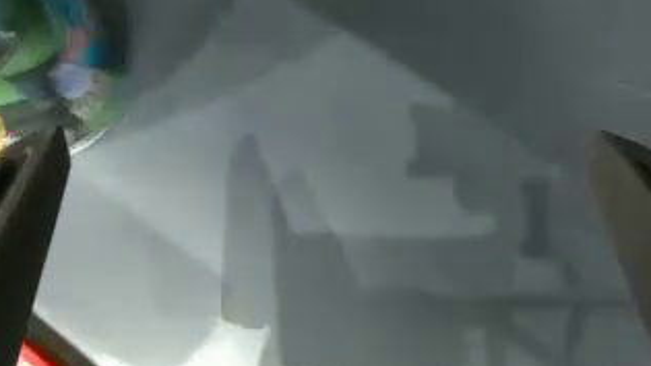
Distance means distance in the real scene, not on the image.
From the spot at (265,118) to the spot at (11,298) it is 15.3 centimeters.
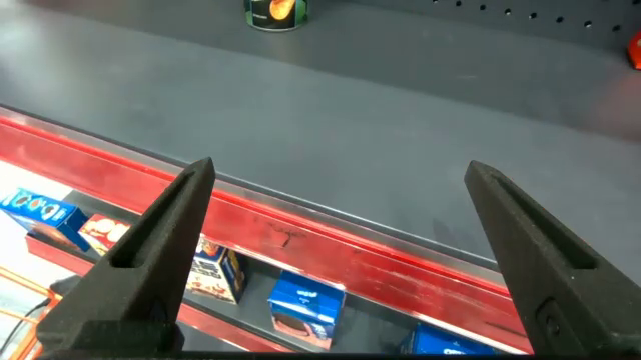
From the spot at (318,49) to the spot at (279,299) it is 30.4 centimeters.
